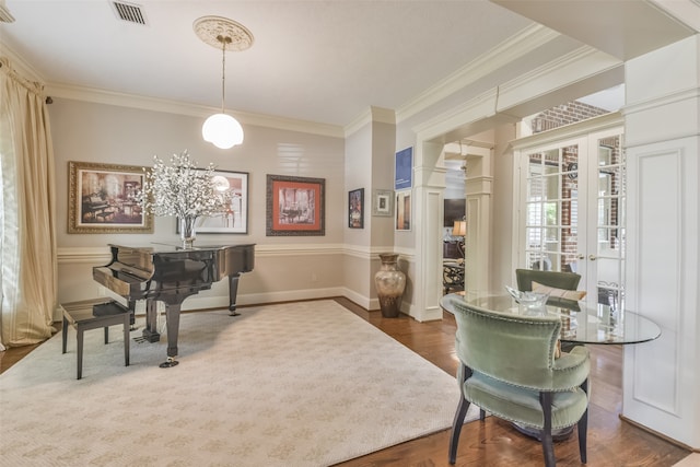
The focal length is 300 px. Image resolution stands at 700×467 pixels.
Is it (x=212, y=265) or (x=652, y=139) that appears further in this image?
(x=212, y=265)

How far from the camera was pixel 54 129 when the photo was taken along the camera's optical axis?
371cm

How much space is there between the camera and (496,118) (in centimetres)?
298

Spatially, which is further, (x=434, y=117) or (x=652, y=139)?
(x=434, y=117)

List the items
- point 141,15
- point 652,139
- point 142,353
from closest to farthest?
point 652,139, point 141,15, point 142,353

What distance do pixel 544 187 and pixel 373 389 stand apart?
344 cm

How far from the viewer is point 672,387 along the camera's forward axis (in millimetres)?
1759

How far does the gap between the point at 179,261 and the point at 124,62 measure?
2.33 meters

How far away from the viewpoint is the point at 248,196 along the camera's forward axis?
15.3 ft

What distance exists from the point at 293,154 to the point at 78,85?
2.79 m

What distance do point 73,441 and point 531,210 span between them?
4942mm

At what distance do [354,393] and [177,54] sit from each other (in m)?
3.54

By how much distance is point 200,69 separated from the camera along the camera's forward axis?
3291 millimetres

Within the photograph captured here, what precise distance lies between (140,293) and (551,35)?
3888mm

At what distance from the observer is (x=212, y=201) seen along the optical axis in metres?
3.22

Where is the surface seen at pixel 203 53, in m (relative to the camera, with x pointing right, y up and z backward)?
(-1.44, 1.78, -2.97)

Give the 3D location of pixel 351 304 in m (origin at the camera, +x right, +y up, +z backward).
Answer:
(0.03, -1.13, -4.80)

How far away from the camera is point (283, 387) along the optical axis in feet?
7.66

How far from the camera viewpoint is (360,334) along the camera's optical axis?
11.5 feet

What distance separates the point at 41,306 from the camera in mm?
3275

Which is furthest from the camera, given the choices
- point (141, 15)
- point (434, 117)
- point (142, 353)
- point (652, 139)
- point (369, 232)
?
point (369, 232)

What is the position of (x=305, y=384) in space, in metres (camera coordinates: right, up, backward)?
(-0.35, -1.19, -2.38)

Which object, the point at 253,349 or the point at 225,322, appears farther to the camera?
the point at 225,322
